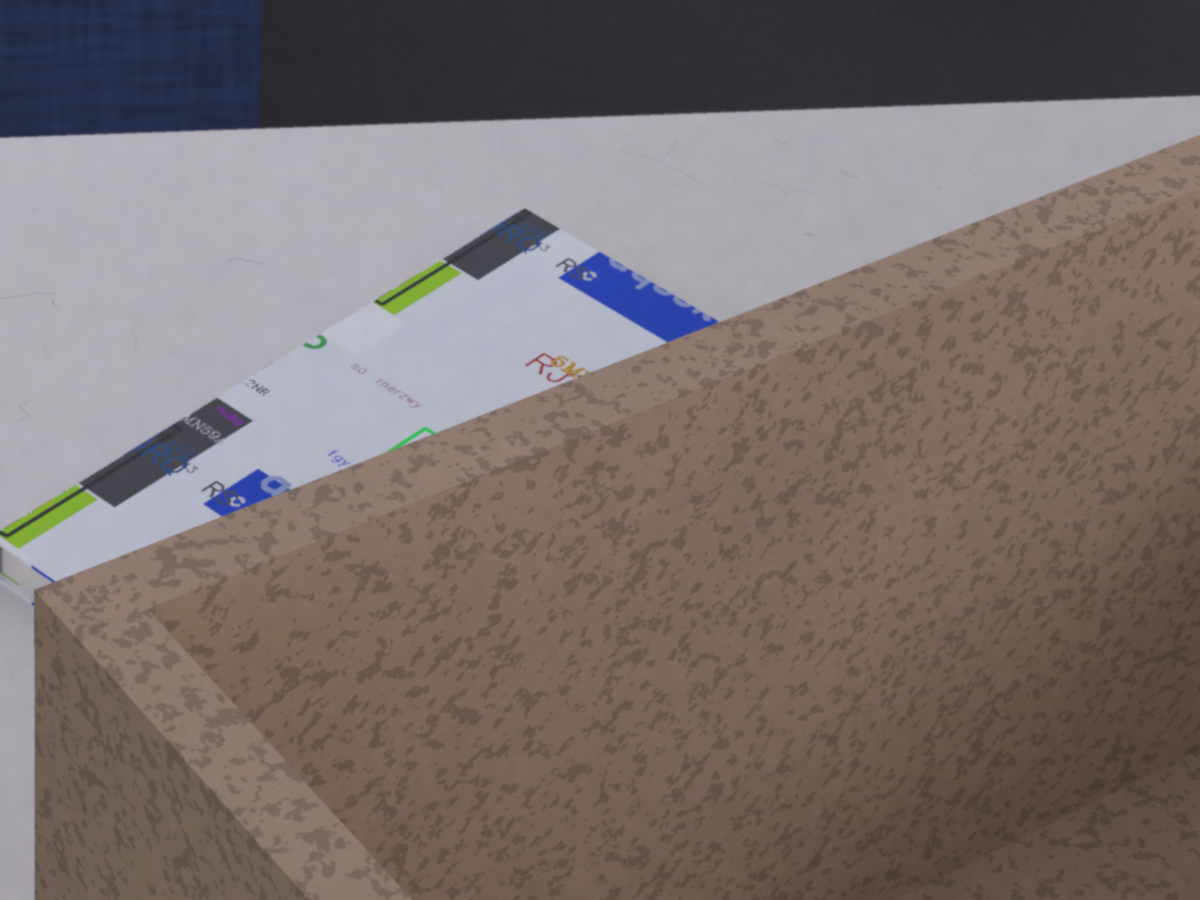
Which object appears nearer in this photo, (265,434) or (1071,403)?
(1071,403)

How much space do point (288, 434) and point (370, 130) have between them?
140 millimetres

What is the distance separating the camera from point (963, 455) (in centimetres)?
77.4

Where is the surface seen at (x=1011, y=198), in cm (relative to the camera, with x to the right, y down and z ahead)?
(10.6, -6.5, 105.7)

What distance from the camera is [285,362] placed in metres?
0.960

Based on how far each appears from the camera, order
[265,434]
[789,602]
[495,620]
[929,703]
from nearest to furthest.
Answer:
[495,620], [789,602], [929,703], [265,434]

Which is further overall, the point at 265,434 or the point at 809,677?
the point at 265,434

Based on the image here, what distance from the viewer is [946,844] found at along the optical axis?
85.4cm

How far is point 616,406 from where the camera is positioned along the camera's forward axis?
27.80 inches

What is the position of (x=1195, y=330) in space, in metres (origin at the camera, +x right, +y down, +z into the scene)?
(0.116, -0.023, 0.799)

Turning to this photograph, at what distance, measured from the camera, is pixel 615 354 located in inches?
38.33

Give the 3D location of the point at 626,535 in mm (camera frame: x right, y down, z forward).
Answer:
(5, 15, 724)

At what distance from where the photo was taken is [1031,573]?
2.669 ft

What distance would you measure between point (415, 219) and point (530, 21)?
1369 mm

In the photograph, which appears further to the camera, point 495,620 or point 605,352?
point 605,352

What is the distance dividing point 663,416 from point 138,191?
0.346 meters

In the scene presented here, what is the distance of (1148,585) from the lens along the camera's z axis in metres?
0.844

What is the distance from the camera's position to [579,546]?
2.352 ft

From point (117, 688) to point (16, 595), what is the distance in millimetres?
270

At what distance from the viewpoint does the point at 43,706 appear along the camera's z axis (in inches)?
26.39

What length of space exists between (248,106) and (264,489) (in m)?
1.167

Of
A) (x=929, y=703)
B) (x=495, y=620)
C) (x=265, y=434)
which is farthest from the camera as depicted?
(x=265, y=434)

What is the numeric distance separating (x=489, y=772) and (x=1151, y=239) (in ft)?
0.528
